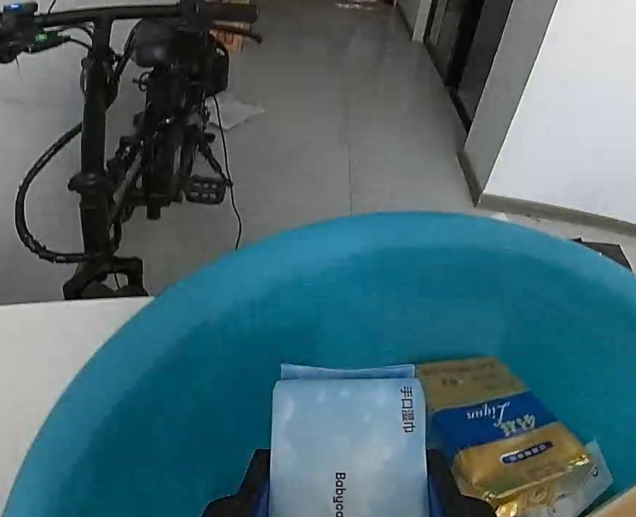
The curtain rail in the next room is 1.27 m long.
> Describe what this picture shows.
A gripper holds a pale blue packet over a blue basin beside a gold and blue pack, with a black bike standing on a grey floor behind.
> Need the farther of the blue basin at x=147, y=407 and the pale blue wipes packet at x=349, y=509 from the camera.
the blue basin
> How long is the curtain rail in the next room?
1.27 m
> distance camera the spot at x=303, y=373
12.4 centimeters
> Am I right that the white table at x=10, y=356 is closer to the camera than the spot at x=216, y=316, or not? Reply YES or NO.
NO
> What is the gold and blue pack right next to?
The pale blue wipes packet.
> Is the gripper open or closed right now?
It is closed around a pale blue packet.
